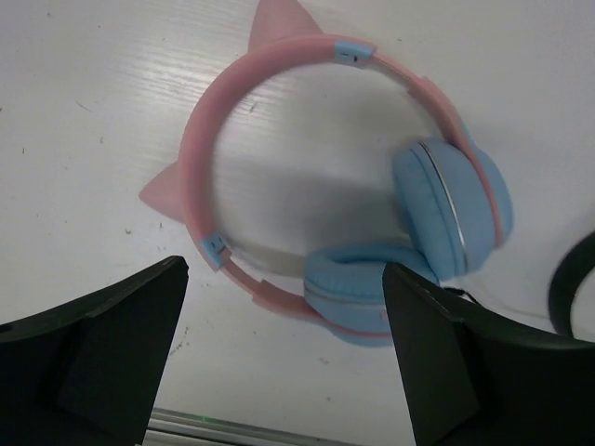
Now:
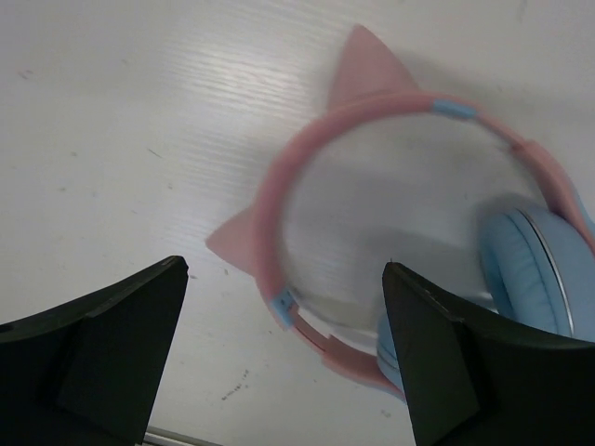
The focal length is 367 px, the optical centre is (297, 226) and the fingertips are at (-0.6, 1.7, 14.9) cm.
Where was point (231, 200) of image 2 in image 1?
[159, 152]
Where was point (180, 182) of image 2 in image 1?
[111, 136]
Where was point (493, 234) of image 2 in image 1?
[397, 167]
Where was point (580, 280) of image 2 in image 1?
[468, 202]
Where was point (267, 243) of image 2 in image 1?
[196, 191]
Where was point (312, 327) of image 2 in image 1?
[245, 272]
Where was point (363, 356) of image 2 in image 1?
[294, 297]
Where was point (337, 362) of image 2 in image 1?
[267, 300]
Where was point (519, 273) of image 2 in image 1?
[422, 205]
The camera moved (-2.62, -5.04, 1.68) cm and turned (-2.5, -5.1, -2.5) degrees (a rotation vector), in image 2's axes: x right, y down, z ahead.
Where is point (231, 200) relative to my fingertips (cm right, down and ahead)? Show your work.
In image 1: (159, 152)
Lens distortion: small
Without the rotation = (159, 152) rotated by (2.5, 5.1, 2.5) degrees = (198, 132)
Disparity in y = 132 - 200 = -68 px
Pixels from centre = 132 - 226 = -94 px
Depth = (focal length * move down - pixels from centre * move ahead) / disparity = (367 * (-5.04) - (-94) * 1.68) / (-68) = (-1849.68 - (-157.92)) / (-68) = -1691.76 / (-68) = 24.9 cm
Right of the camera = (x - centre x) * depth / focal length = (231 - 297) * 24.9 / 367 = -4.5 cm
Down from the camera = (y - centre y) * depth / focal length = (200 - 226) * 24.9 / 367 = -1.8 cm
From the fingertips = (right, down, depth) - fingertips = (-4.5, -1.8, 24.9) - (-0.6, 1.7, 14.9) = (-3.9, -3.5, 10.0) cm
Between the fingers? no
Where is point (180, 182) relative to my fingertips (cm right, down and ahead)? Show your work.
In image 1: (111, 136)
Lens distortion: small
Without the rotation = (111, 136) rotated by (2.5, 5.1, 2.5) degrees = (153, 116)
Disparity in y = 116 - 182 = -66 px
Pixels from centre = 116 - 226 = -110 px
Depth = (focal length * move down - pixels from centre * move ahead) / disparity = (367 * (-5.04) - (-110) * 1.68) / (-66) = (-1849.68 - (-184.8)) / (-66) = -1664.88 / (-66) = 25.2 cm
Right of the camera = (x - centre x) * depth / focal length = (180 - 297) * 25.2 / 367 = -8.0 cm
Down from the camera = (y - centre y) * depth / focal length = (182 - 226) * 25.2 / 367 = -3.0 cm
From the fingertips = (right, down, depth) - fingertips = (-8.0, -3.0, 25.2) - (-0.6, 1.7, 14.9) = (-7.4, -4.7, 10.3) cm
Between the fingers? no
